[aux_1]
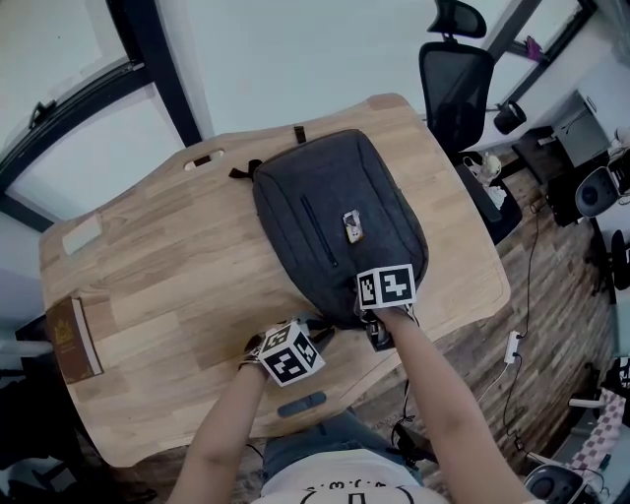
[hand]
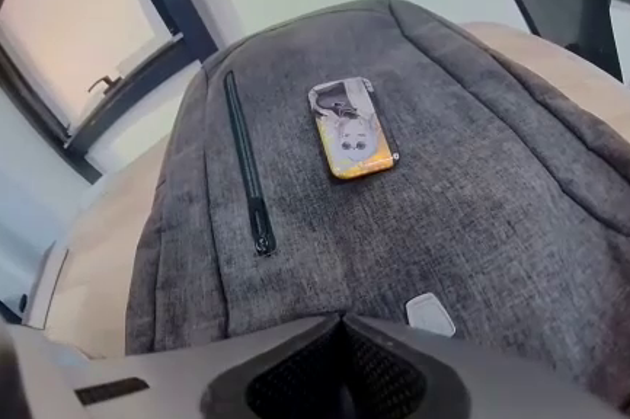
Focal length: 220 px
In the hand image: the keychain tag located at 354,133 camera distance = 132 millimetres
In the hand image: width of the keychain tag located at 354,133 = 39 millimetres
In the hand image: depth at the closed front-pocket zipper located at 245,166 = 146 millimetres
